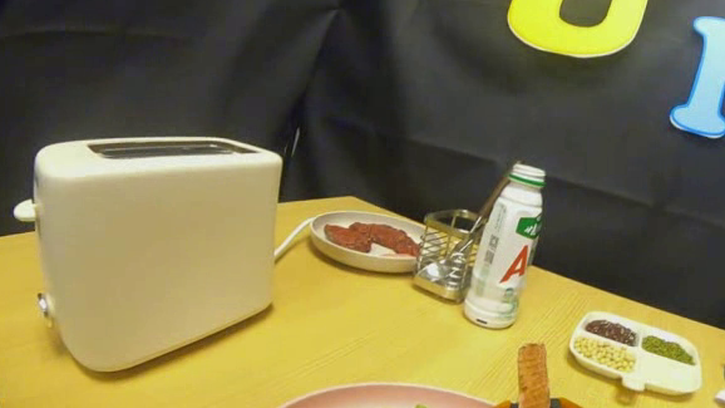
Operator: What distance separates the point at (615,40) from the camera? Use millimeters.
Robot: Approximately 577 millimeters
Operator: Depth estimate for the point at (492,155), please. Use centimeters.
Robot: Approximately 72.7 centimeters
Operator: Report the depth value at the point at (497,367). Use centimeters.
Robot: Approximately 33.8 centimeters
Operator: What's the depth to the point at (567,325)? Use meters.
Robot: Approximately 0.424 meters
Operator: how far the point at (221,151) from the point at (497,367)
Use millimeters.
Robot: Approximately 329 millimeters
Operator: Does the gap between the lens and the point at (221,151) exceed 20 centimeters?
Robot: Yep
